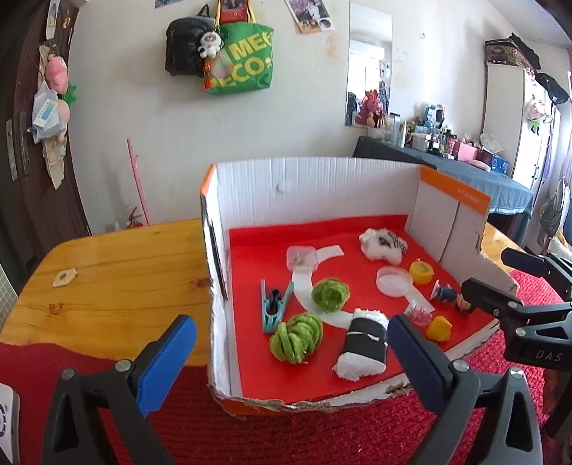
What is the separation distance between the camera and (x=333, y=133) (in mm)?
1265

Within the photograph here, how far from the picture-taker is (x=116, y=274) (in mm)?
245

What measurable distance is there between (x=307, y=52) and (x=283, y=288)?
1.30m

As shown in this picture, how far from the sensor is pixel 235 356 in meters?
0.15

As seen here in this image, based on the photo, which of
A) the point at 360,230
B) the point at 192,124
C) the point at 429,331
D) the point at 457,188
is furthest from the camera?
the point at 192,124

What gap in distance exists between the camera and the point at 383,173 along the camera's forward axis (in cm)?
28.4

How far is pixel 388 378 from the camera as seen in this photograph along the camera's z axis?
5.18 inches

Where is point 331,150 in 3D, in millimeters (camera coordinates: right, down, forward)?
(270, -496, 1317)

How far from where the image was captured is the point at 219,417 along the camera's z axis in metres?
0.11

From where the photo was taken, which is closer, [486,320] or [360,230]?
[486,320]

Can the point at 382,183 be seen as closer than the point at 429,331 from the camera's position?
No

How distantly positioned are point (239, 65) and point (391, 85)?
3.025ft

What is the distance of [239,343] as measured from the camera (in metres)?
0.17

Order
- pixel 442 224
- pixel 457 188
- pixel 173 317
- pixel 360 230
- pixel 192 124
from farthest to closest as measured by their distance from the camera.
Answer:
pixel 192 124 > pixel 360 230 > pixel 442 224 > pixel 457 188 > pixel 173 317

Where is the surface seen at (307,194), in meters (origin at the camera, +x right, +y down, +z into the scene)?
(0.026, -0.046, 0.278)

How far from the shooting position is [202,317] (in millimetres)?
198

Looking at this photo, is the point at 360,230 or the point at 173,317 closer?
the point at 173,317

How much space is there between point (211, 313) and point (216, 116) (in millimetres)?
1232

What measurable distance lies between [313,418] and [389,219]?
0.28 meters

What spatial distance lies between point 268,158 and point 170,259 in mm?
178

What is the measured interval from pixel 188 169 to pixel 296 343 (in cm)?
130.1

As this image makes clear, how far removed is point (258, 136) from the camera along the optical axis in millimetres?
1211

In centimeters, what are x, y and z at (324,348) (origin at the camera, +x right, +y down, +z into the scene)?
(3.0, 8.9, 16.3)
